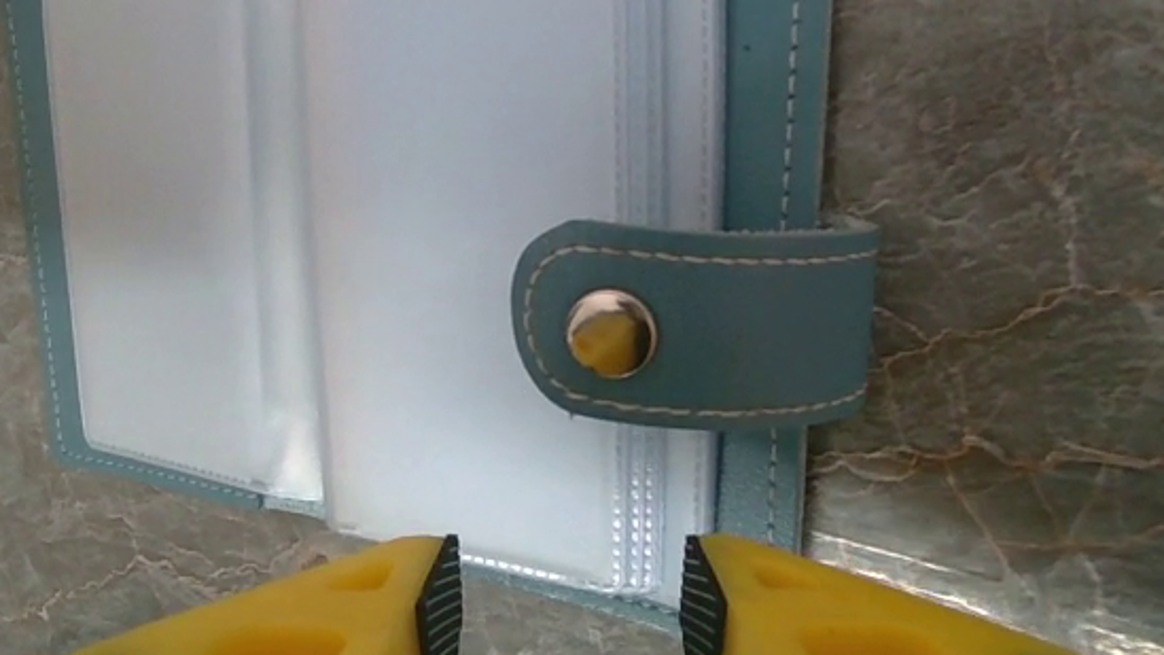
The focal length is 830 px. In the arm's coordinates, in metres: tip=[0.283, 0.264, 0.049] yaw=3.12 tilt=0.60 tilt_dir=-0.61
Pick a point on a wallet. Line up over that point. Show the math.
Wallet: pixel (344, 170)
Spot straight below the gripper: (658, 493)
Error right in the picture ≈ -0.050 m
Error up in the picture ≈ 0.044 m
Picture right, in the arm's axes = (cos(yaw), sin(yaw)) = (cos(3.12), sin(3.12)) = (-1.000, 0.022)
Picture up, in the arm's axes = (-sin(yaw), cos(yaw)) = (-0.022, -1.000)
Move = error right * picture right + error up * picture up = -0.050 * (-1.000, 0.022) + 0.044 * (-0.022, -1.000) = (0.049, -0.045) m
Target = tip + move = (0.283, 0.264) + (0.049, -0.045) = (0.332, 0.219) m
Distance to move = sqrt(0.049^2 + (-0.045)^2) = 0.067 m
Already lined up (within 0.02 m)? 0.067 >= 0.02, so no
